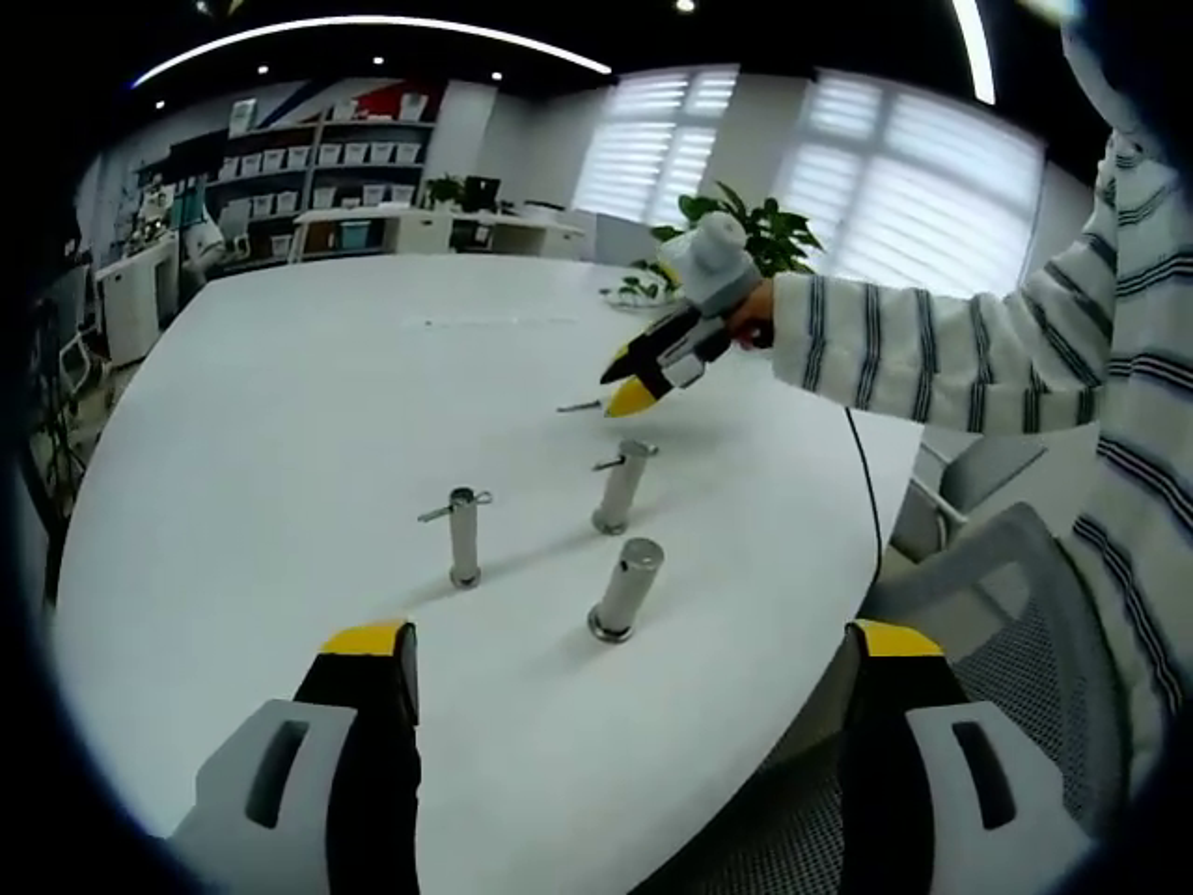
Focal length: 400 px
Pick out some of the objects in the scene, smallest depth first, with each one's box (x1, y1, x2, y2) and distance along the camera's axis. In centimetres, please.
- green potted plant: [602, 181, 822, 306]; 78.4 cm
- white window blind: [574, 69, 736, 224]; 275.9 cm
- white desk: [289, 205, 585, 263]; 304.7 cm

